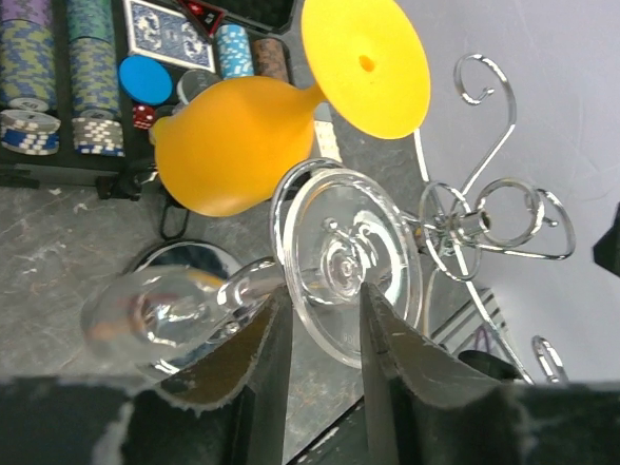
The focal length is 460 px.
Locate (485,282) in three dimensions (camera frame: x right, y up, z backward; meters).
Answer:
(0.339, -0.096, -0.858)

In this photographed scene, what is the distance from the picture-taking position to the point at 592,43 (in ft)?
2.075

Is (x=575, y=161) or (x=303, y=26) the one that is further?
(x=575, y=161)

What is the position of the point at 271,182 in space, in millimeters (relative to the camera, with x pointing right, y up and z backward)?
(-22, 29, -269)

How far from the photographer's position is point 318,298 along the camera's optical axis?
0.147 metres

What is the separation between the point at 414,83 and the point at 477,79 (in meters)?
0.624

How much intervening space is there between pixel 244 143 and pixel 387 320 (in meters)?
0.167

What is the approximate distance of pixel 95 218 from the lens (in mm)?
442

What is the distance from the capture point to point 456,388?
6.9cm

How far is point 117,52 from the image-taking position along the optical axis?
44.0cm

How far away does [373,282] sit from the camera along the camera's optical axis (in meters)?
0.164

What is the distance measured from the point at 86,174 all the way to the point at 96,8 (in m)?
0.156

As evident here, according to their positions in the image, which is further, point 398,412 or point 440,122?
point 440,122

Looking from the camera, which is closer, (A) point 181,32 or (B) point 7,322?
(B) point 7,322

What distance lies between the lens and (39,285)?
0.399 m

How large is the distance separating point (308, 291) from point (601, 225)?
71.4 centimetres

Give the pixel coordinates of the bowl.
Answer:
(149, 316)

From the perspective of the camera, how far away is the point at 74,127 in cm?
39.7
